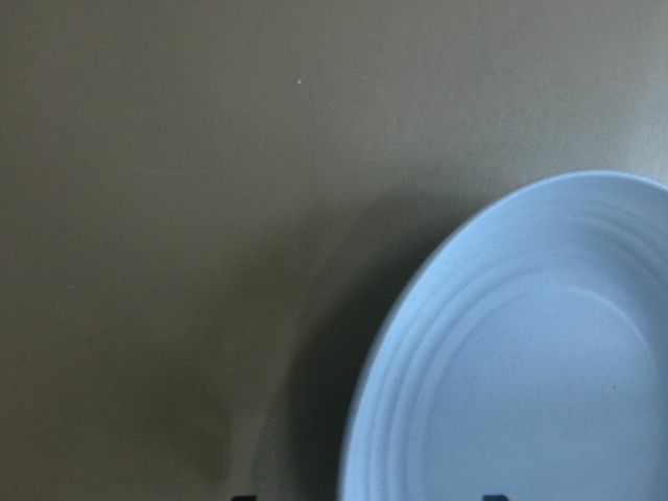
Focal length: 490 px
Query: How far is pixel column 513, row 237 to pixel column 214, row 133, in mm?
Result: 116
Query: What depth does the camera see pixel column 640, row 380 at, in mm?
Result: 227
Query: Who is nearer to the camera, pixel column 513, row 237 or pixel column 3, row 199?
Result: pixel column 3, row 199
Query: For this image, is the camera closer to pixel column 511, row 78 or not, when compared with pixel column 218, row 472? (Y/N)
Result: N
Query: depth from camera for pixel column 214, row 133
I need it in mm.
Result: 164
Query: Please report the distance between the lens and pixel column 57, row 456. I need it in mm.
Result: 144
